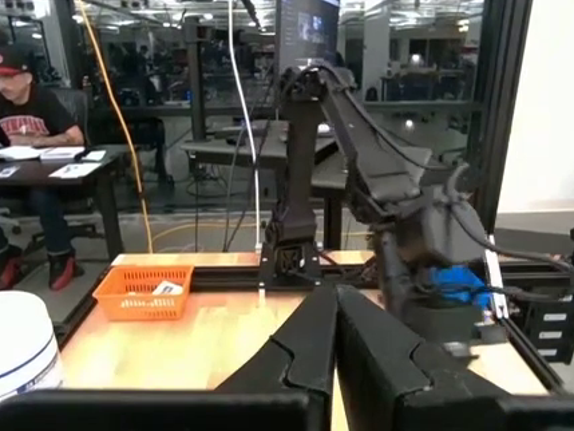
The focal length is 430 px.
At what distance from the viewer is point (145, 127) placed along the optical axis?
3.357 m

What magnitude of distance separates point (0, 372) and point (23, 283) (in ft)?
8.317

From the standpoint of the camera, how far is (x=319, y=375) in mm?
61

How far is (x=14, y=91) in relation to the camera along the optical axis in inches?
86.27

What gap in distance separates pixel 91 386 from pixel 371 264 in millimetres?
538

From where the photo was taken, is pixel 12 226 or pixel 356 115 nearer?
pixel 356 115

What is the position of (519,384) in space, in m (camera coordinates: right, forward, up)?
(0.324, 0.584, -0.235)

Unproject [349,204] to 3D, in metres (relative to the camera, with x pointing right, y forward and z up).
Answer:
(0.075, 0.514, 0.013)

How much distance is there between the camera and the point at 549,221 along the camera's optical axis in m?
3.177

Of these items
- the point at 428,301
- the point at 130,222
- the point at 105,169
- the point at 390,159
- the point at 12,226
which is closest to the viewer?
the point at 428,301

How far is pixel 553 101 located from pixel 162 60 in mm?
2834

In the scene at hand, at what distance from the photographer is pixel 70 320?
722mm

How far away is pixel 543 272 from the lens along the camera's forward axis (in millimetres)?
843

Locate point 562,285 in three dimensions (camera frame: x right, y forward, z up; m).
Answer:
(0.535, 0.819, -0.136)

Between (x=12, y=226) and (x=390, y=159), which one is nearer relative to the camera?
(x=390, y=159)

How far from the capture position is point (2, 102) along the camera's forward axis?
7.313 ft

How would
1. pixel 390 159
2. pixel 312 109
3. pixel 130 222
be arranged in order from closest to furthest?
1. pixel 390 159
2. pixel 312 109
3. pixel 130 222

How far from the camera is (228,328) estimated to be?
2.342 ft

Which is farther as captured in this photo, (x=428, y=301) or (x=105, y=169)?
(x=105, y=169)

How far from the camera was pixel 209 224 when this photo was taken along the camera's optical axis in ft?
10.494

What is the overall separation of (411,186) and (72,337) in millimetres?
572

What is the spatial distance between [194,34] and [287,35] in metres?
0.605

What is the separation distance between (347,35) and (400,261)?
3.167m
